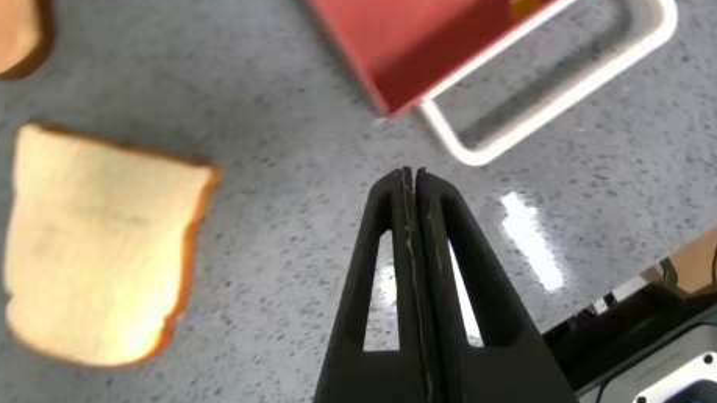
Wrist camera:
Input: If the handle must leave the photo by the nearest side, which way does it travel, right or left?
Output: Right.
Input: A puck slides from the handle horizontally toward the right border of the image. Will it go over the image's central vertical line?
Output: No.
